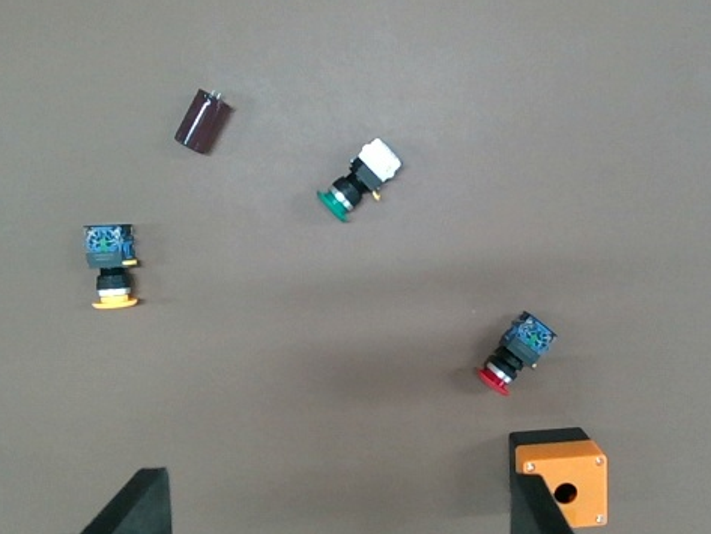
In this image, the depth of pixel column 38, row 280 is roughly 58 centimetres.
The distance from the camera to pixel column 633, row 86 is 53 centimetres.
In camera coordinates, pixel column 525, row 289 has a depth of 56 centimetres.
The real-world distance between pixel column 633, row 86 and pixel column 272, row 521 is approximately 56 centimetres.
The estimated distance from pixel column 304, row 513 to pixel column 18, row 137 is 46 centimetres.
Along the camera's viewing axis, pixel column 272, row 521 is 61 centimetres out.
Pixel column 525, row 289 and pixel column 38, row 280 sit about 48 centimetres from each other.
